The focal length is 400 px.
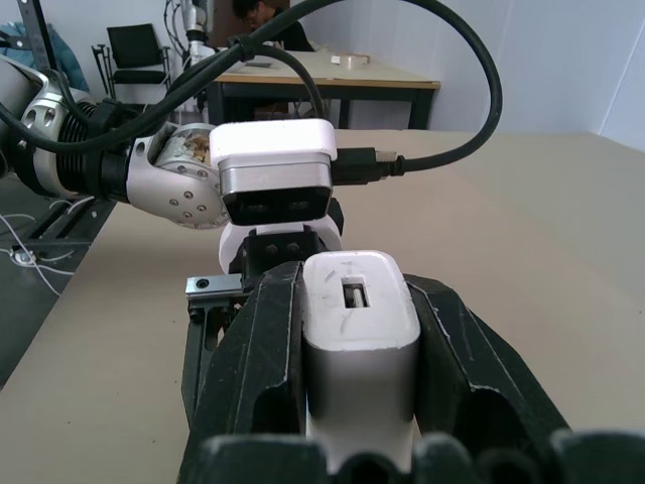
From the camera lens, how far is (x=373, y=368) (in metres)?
0.071

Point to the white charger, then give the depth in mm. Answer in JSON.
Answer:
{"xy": [360, 322], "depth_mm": 75}

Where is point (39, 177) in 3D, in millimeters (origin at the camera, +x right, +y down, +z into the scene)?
(-184, -42, 261)

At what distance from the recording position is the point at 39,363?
0.226 meters

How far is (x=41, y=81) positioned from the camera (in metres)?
0.244

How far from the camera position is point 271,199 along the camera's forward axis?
15.9 cm

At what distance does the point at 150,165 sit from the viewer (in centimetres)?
25.5

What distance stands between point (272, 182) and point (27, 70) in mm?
206

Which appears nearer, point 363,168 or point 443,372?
point 443,372

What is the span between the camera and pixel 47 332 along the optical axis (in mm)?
246

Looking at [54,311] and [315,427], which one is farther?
[54,311]

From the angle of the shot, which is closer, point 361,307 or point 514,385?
point 514,385

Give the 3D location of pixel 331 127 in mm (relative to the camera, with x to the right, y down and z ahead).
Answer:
(6, -45, 158)

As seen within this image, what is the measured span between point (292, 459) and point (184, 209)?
0.241 meters

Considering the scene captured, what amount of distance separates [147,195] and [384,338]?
233 millimetres

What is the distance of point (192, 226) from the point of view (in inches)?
11.28

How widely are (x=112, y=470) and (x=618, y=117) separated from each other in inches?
36.30

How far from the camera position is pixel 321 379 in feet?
0.240
